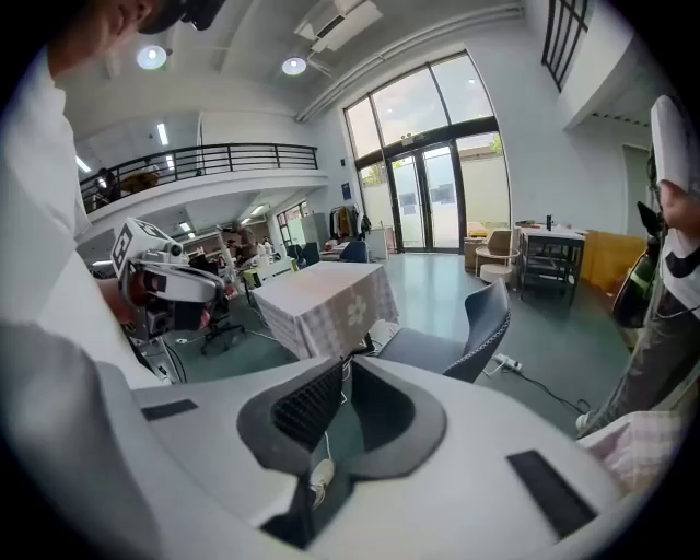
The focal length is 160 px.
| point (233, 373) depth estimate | 4.3 ft |
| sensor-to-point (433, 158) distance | 9.5 ft |
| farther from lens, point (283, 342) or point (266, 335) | Point (266, 335) |
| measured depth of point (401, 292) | 7.5 ft |
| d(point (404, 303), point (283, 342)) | 4.9 ft |
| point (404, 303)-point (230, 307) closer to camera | Point (404, 303) |
